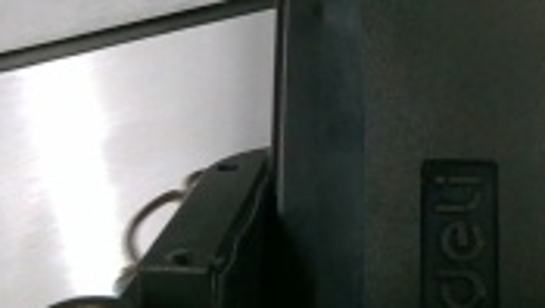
Input: Work out how far the point at (110, 266) is from the black rectangular box at (459, 163). Roughly is fine.
Output: 7 centimetres.
Input: I want to know how far the point at (325, 29) is from the point at (400, 191). Roughly is fine.
Output: 2 centimetres.
Input: What's the camera depth reading for the point at (110, 266)? Roughly is fine.
Output: 12 centimetres.
Input: How far off is the point at (400, 191) from whoever took this picture? Roughly is fine.
Output: 8 centimetres.
Input: Looking at this photo, what's the depth of the black rectangular box at (459, 163)? Roughly is fine.
Output: 8 centimetres.
Input: What's nearer the camera in this picture, the point at (250, 35) or the point at (325, 29)?
Output: The point at (325, 29).
